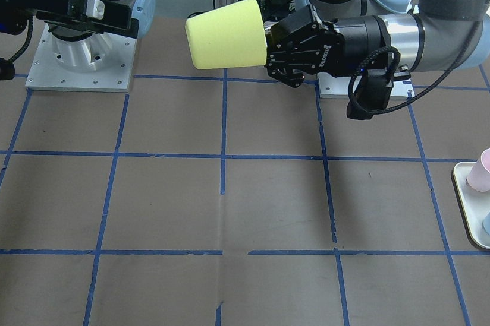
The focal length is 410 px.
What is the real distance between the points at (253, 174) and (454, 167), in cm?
47.3
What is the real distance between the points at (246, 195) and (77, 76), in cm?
54.2
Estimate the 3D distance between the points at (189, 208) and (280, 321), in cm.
30.4
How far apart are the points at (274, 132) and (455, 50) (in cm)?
52.6
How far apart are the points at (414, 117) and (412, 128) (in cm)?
3.5
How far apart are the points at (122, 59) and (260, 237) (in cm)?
61.9
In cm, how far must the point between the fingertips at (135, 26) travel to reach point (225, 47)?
10.0
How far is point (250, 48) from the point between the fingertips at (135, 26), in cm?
12.8
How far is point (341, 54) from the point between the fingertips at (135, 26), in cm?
24.5
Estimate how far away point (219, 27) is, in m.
0.46
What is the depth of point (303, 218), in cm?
90.0
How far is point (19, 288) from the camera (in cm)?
79.7
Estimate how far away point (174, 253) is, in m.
0.84
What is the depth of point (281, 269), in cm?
83.8
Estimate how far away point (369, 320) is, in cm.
79.7
